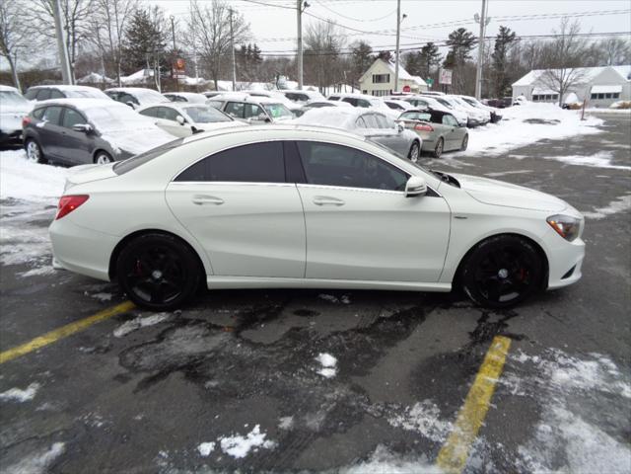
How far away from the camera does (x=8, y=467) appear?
2.29 meters

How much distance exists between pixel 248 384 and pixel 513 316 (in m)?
2.36

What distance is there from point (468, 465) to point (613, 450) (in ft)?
2.66

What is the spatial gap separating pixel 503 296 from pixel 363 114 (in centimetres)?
795

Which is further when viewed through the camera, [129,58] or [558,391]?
[129,58]

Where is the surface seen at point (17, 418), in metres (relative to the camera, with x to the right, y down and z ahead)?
(-1.72, 1.04, 2.64)

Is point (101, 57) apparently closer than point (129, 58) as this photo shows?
Yes

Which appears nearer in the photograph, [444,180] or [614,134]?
[444,180]

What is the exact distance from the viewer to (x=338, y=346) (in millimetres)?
3412

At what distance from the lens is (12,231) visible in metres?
6.07

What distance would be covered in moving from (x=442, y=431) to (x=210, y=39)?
136 feet

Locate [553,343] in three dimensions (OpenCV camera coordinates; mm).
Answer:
(1826, 813, 3512)

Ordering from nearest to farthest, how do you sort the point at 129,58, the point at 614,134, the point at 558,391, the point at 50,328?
the point at 558,391 → the point at 50,328 → the point at 614,134 → the point at 129,58

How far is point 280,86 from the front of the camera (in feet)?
164

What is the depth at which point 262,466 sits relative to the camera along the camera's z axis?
2311 millimetres

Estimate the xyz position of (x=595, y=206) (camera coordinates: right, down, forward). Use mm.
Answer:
(4978, -534, 8125)

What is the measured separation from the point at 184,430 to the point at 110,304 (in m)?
1.93

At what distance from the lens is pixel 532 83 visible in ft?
232

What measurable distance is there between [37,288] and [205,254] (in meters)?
1.87

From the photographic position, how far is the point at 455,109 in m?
26.8

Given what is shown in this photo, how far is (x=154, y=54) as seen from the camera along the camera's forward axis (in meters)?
43.2

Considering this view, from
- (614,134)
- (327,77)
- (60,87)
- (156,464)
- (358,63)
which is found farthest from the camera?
(358,63)

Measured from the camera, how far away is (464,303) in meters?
4.16
